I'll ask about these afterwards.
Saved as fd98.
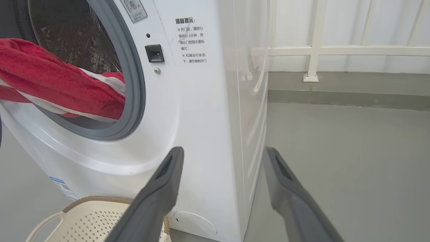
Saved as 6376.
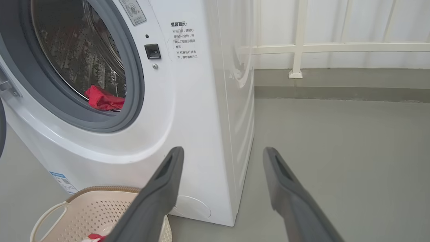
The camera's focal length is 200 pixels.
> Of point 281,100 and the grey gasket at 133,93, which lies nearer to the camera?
The grey gasket at 133,93, it seems.
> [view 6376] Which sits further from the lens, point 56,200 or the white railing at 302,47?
The white railing at 302,47, by depth.
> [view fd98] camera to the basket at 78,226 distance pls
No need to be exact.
Approximately 0.47 metres.
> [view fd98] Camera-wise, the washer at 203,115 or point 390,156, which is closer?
The washer at 203,115 is nearer the lens.
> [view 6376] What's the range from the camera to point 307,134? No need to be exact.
Estimated at 0.76 metres.
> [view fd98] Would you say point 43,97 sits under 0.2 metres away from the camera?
no
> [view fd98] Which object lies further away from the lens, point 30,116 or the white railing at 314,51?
Farther: the white railing at 314,51
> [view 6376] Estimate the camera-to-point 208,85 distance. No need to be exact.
Around 0.27 metres.
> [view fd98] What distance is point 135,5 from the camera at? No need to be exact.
The depth is 0.22 metres.
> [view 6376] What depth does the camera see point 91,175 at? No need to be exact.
Estimated at 0.52 metres.
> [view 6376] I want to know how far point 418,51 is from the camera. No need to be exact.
Point 418,51 sits about 0.82 metres away.
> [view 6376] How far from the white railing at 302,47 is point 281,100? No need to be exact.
That's roughly 0.27 metres.
